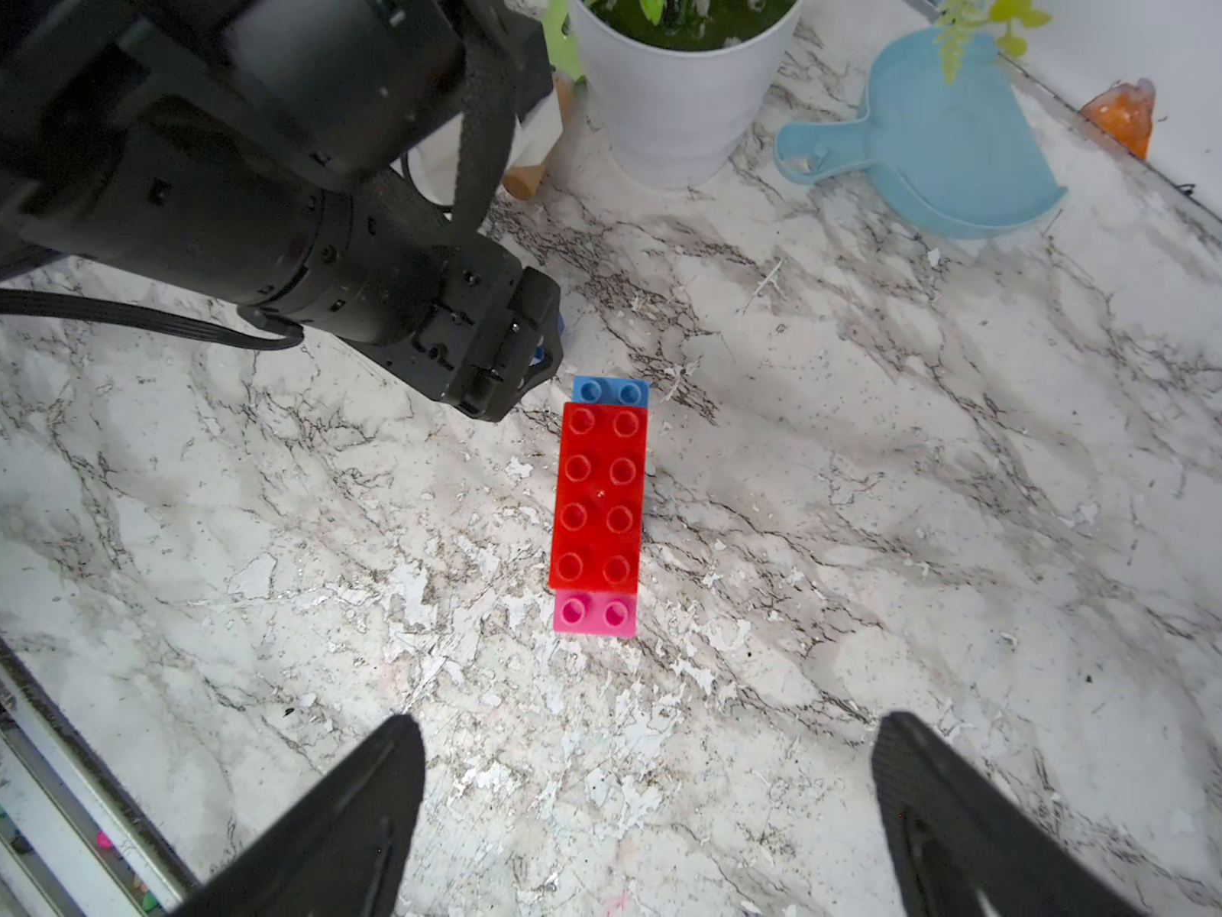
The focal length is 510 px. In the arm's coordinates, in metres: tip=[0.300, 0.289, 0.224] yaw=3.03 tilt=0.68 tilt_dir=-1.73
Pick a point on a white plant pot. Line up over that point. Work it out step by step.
White plant pot: pixel (673, 86)
Going straight down, the gripper lands at: (625, 630)
Error right in the picture ≈ 0.019 m
Error up in the picture ≈ 0.249 m
Picture right, in the arm's axes = (cos(yaw), sin(yaw)) = (cos(3.03), sin(3.03)) = (-0.994, 0.111)
Picture up, in the arm's axes = (-sin(yaw), cos(yaw)) = (-0.111, -0.994)
Move = error right · picture right + error up · picture up = 0.019 · (-0.994, 0.111) + 0.249 · (-0.111, -0.994) = (-0.047, -0.245) m
Target = tip + move = (0.300, 0.289) + (-0.047, -0.245) = (0.253, 0.044) m
Length of the move = √((-0.047)² + (-0.245)²) = 0.249 m
Lined up already (within 0.02 m)? 0.249 ≥ 0.02, so no
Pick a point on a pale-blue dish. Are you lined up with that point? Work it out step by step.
Pale-blue dish: pixel (931, 151)
Going straight down, the gripper lands at: (625, 630)
Error right in the picture ≈ 0.204 m
Error up in the picture ≈ 0.295 m
Picture right, in the arm's axes = (cos(yaw), sin(yaw)) = (cos(3.03), sin(3.03)) = (-0.994, 0.111)
Picture up, in the arm's axes = (-sin(yaw), cos(yaw)) = (-0.111, -0.994)
Move = error right · picture right + error up · picture up = 0.204 · (-0.994, 0.111) + 0.295 · (-0.111, -0.994) = (-0.236, -0.271) m
Target = tip + move = (0.300, 0.289) + (-0.236, -0.271) = (0.064, 0.018) m
Length of the move = √((-0.236)² + (-0.271)²) = 0.359 m
Lined up (within 0.02 m)? 0.359 ≥ 0.02, so no
